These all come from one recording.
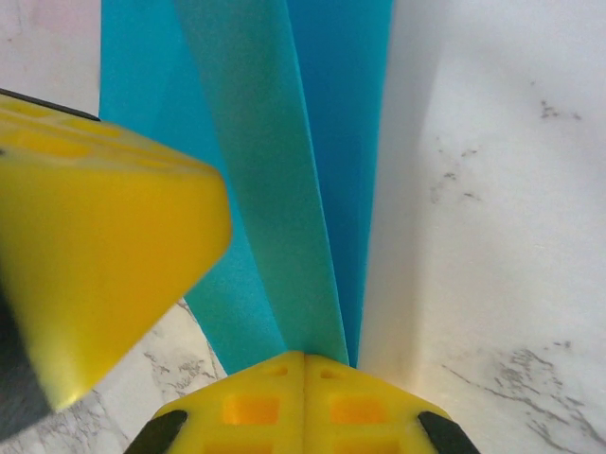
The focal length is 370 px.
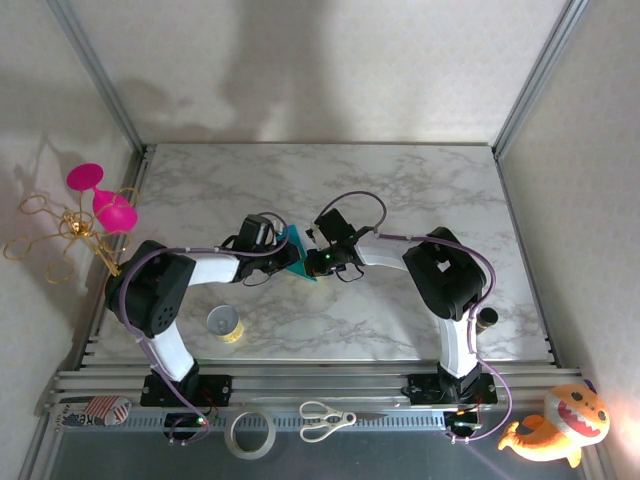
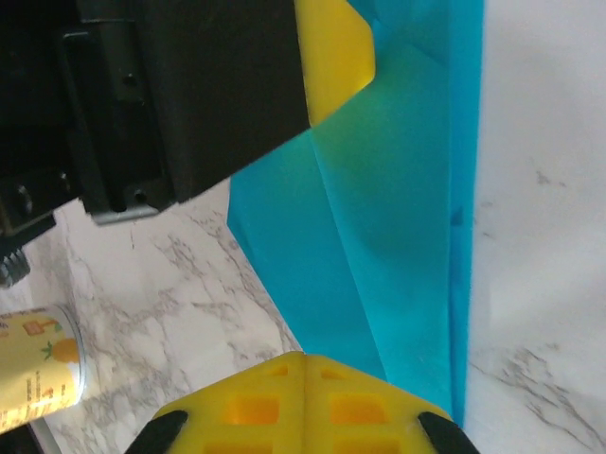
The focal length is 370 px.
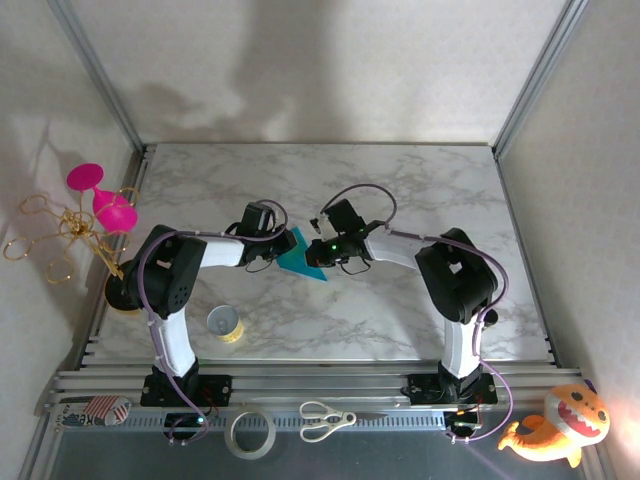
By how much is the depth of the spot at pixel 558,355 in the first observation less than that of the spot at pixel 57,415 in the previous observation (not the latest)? 212 mm
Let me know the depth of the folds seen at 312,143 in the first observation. 85 mm
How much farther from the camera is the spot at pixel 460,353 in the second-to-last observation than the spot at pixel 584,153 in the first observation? 43 mm
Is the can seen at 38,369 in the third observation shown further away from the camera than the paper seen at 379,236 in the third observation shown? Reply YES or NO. YES
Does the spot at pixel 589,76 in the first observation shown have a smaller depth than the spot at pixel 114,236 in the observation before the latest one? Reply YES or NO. YES
